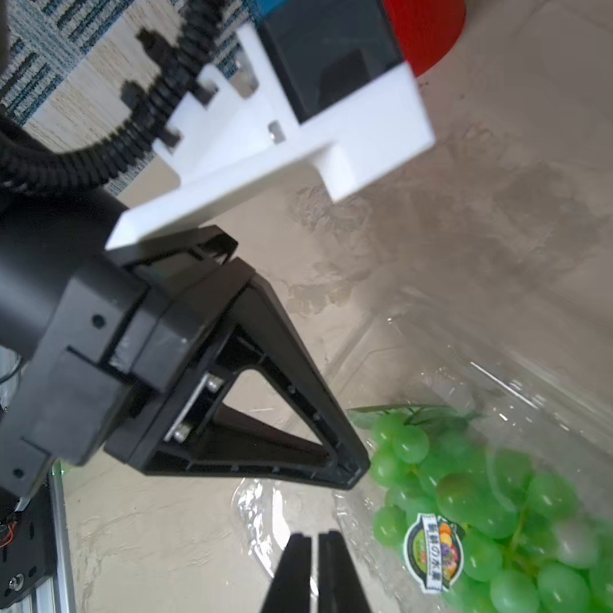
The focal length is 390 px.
Going 10 mm along the direction the fingers point: short of the sticker seen at (433,537) still? True or false?
Answer:
true
What's the lateral misalignment of the sticker seen at (433,537) relative to the jaws in millimetres?
Answer:
43 mm right
